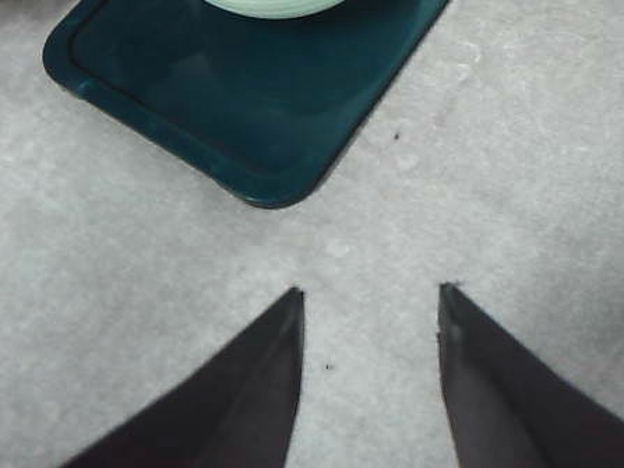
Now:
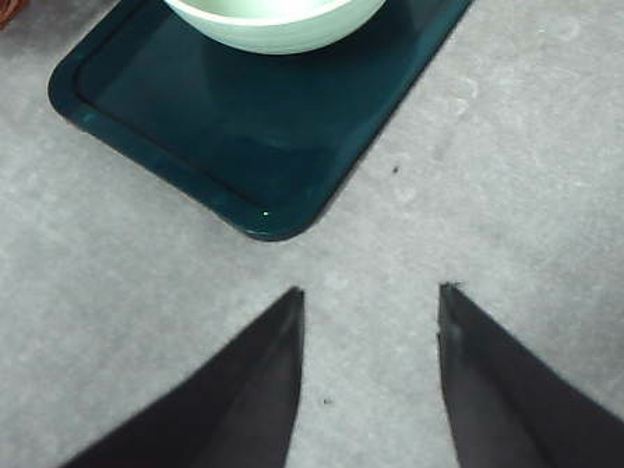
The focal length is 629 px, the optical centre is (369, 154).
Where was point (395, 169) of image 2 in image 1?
[396, 136]
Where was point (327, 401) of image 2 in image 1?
[329, 367]
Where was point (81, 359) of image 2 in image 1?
[82, 327]
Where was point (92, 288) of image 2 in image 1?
[92, 256]
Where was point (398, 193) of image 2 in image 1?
[399, 159]
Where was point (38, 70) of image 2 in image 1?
[32, 37]
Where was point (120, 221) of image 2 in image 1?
[118, 189]
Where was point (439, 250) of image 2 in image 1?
[441, 217]
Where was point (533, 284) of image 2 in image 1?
[536, 250]
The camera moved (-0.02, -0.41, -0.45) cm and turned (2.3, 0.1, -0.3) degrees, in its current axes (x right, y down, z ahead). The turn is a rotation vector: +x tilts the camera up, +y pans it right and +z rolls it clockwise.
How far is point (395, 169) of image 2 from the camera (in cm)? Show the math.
In image 1: (396, 136)
Lens distortion: small
Without the rotation = (396, 136) rotated by (-2.3, -0.1, 0.3) degrees = (395, 161)
Shift in y = 161 − 169 = -8 px, too small to triangulate
Depth by eye ≈ 29.9 cm
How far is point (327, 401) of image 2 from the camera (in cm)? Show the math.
In image 1: (329, 367)
Lens distortion: small
Without the rotation = (329, 367) rotated by (-2.3, -0.1, 0.3) degrees = (326, 395)
Shift in y = 395 − 401 = -6 px, too small to triangulate
Depth by eye ≈ 25.7 cm
